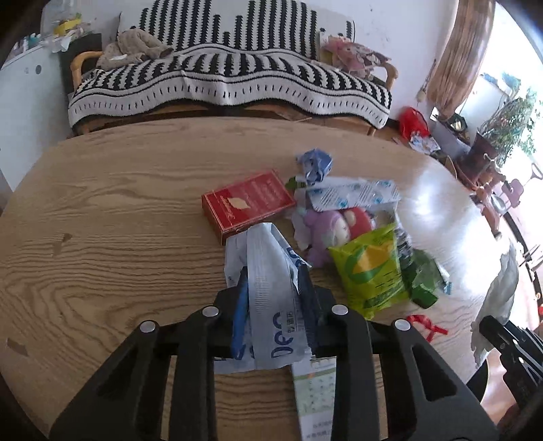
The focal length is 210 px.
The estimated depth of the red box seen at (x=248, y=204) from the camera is 0.210 metres.
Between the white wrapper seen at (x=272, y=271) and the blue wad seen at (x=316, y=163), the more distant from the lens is the blue wad.
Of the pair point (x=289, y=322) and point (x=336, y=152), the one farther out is point (x=336, y=152).
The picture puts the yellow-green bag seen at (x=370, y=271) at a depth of 0.159 metres.
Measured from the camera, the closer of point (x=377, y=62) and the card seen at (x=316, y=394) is the card seen at (x=316, y=394).
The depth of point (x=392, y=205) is 0.214 metres.
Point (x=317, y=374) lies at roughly 0.130 metres from the camera.
